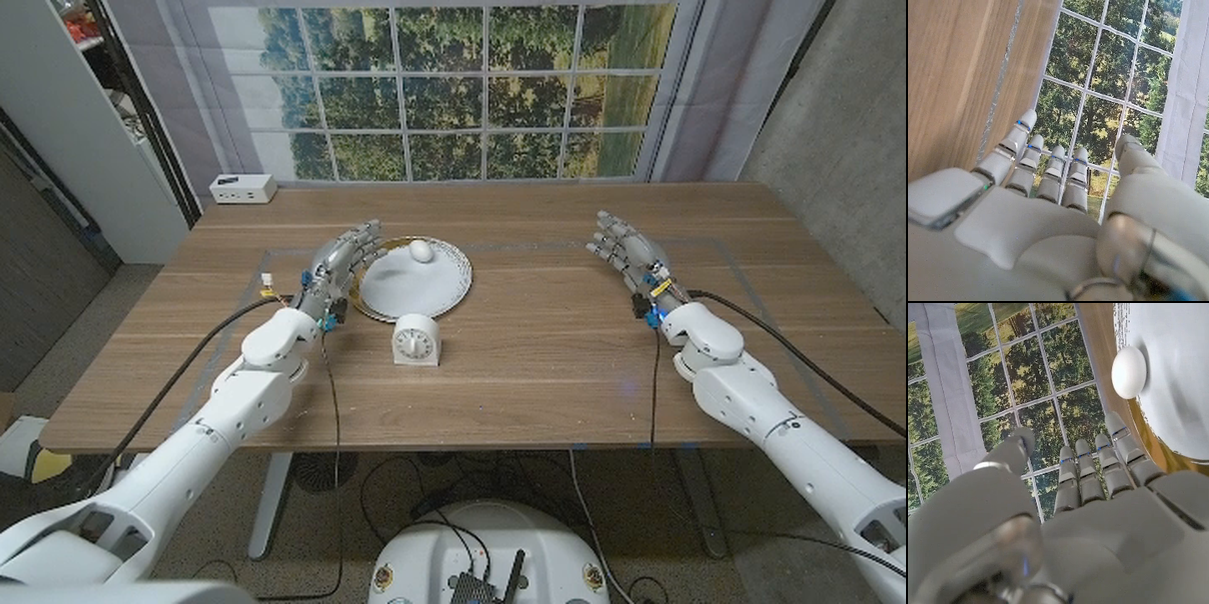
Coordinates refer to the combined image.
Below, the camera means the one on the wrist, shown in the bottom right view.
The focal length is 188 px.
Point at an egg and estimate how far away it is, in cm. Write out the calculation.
Location: (1129, 372)
Edge pixels: (1111, 372), (1146, 372)
Size in the image = 1146 - 1111 = 35 px
Actual size ≈ 4.2 cm
Depth = focal length × actual size / size in the image = 188 × 4.2 / 35 = 22.6 cm
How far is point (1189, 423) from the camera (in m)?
0.176
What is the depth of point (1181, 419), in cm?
18.9
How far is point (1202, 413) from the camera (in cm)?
15.7
